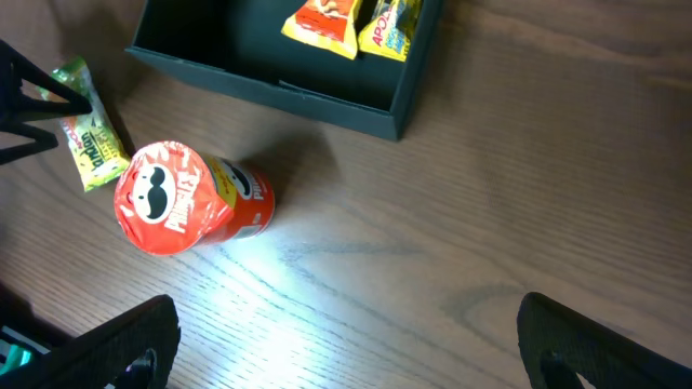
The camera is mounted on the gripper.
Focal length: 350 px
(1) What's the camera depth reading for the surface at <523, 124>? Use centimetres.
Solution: Roughly 27.3 centimetres
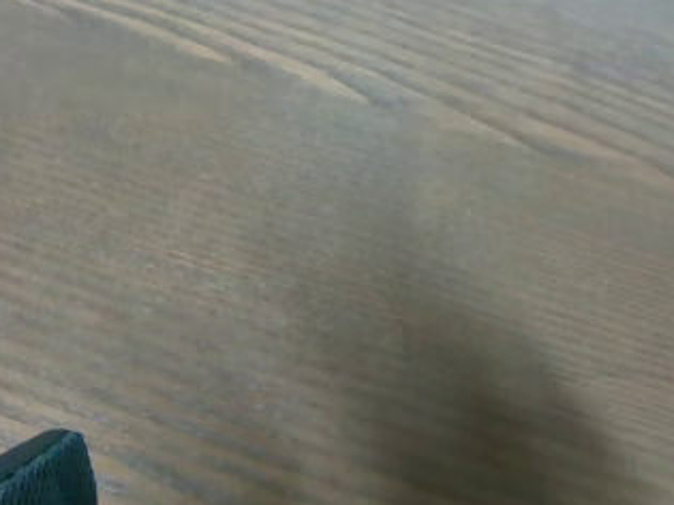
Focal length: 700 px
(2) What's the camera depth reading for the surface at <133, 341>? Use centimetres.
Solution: Roughly 22.6 centimetres
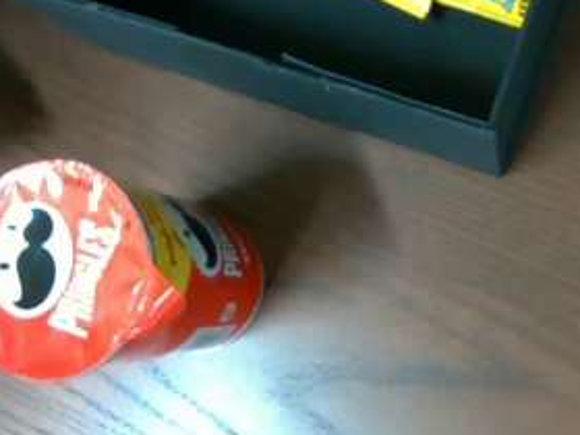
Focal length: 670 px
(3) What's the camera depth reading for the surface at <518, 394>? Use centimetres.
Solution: Roughly 27.0 centimetres
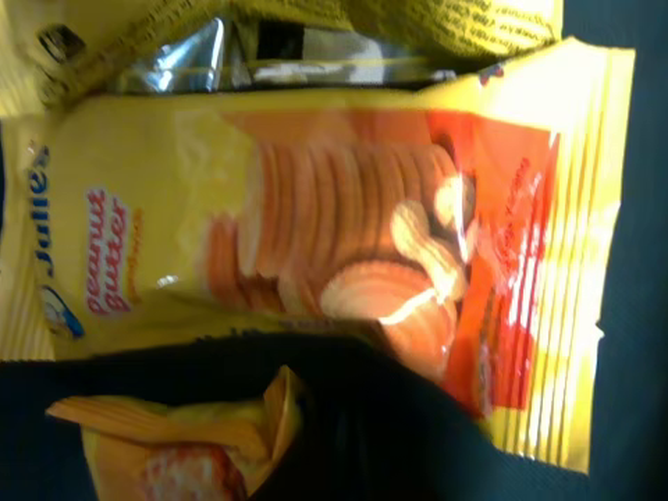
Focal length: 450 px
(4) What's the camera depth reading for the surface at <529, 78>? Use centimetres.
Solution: Roughly 6.3 centimetres
